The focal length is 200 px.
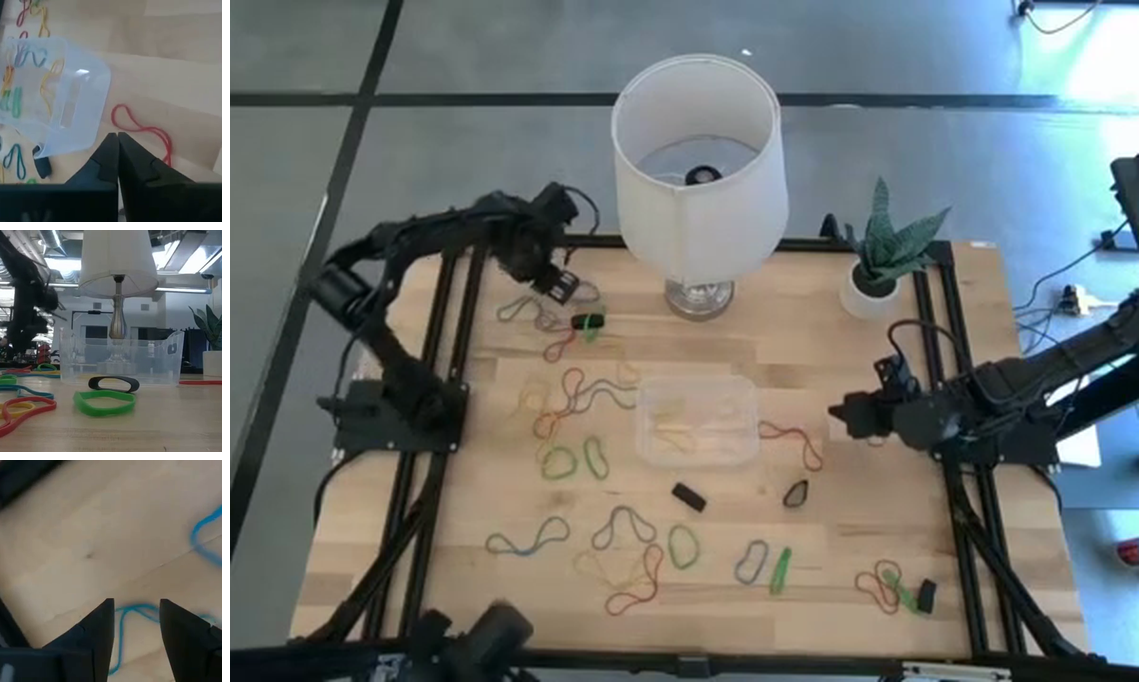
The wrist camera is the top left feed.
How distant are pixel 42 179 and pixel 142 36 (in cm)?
27.8

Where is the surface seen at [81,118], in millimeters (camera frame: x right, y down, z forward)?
(-43, 12, 296)

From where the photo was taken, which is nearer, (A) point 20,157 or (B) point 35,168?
(B) point 35,168

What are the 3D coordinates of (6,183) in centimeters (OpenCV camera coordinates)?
(-23.2, 16.0, 43.4)

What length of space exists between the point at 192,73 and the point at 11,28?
510 millimetres

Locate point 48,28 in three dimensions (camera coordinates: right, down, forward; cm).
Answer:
(-12.7, -16.5, 39.8)

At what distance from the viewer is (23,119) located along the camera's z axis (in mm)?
415

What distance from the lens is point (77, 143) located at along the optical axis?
0.295 metres

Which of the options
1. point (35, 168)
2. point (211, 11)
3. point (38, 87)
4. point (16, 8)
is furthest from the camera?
point (16, 8)

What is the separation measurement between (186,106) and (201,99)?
0.57 inches

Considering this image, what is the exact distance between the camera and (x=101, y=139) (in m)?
0.267

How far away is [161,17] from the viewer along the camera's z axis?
232 mm

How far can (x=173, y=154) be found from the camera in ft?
0.665

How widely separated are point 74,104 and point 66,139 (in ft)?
0.181

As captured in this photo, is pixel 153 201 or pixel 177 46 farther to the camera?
pixel 177 46

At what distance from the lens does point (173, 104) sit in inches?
8.26

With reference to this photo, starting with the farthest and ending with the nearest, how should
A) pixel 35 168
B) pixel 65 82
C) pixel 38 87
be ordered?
pixel 38 87 > pixel 35 168 > pixel 65 82

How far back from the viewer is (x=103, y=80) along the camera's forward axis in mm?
277

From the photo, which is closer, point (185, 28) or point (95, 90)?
point (185, 28)

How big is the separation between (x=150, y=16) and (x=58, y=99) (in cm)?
19.1

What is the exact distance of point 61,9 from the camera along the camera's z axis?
373 millimetres

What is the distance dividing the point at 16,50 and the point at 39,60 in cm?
13.4

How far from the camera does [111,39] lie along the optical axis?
0.912ft
